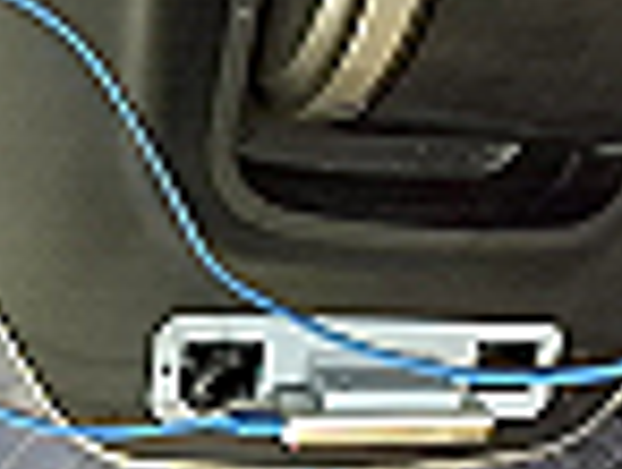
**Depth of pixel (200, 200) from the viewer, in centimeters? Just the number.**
33.5

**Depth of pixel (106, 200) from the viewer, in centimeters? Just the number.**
32.1

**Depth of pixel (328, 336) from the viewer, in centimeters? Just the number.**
30.3

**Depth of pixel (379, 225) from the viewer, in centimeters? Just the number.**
34.3

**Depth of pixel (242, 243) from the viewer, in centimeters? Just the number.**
34.7

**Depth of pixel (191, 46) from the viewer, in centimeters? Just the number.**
31.5

